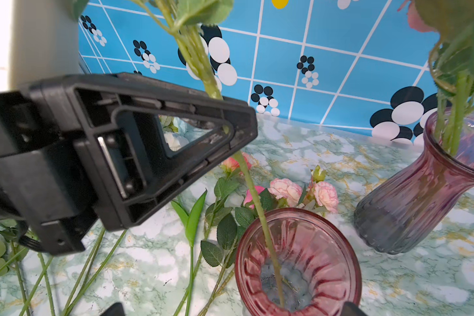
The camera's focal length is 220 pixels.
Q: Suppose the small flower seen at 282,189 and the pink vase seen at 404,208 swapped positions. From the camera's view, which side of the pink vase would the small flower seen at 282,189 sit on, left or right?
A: right
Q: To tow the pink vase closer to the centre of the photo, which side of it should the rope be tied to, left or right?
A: left
